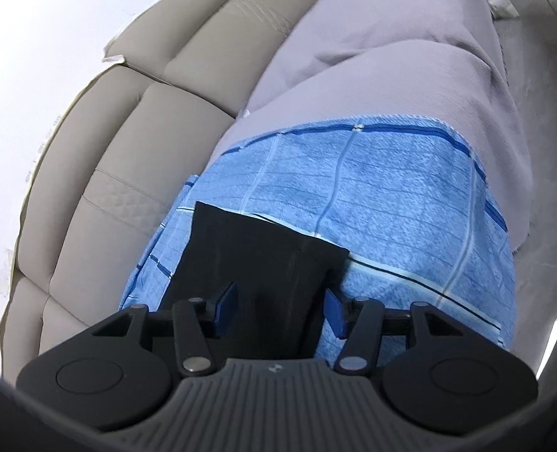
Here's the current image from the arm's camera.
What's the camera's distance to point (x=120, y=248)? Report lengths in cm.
52 centimetres.
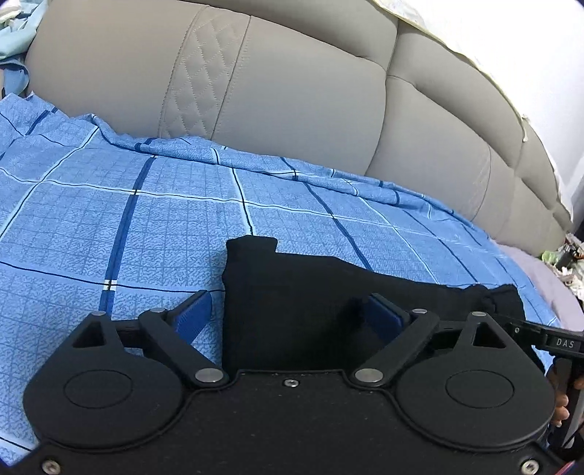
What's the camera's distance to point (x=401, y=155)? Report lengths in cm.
49 centimetres.
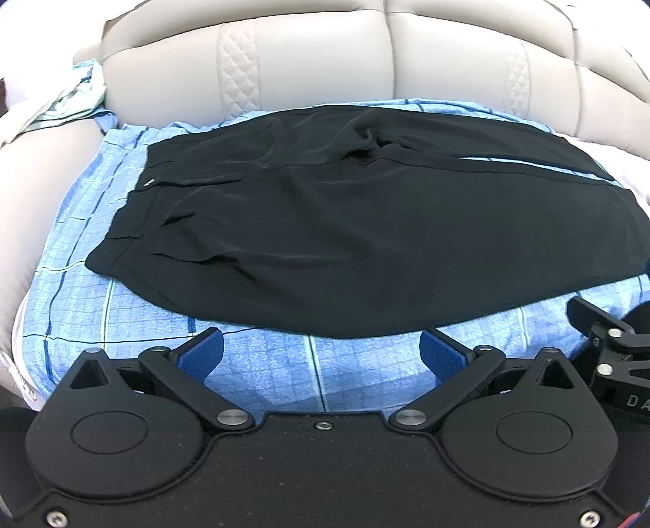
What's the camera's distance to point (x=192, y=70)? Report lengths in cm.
50 centimetres.
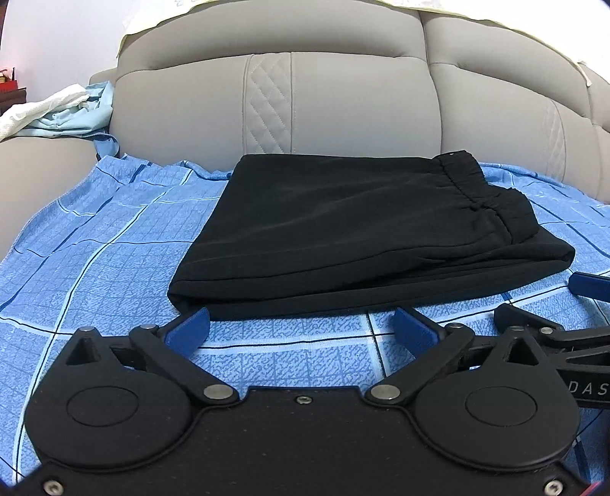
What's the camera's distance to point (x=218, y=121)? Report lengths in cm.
44 centimetres.
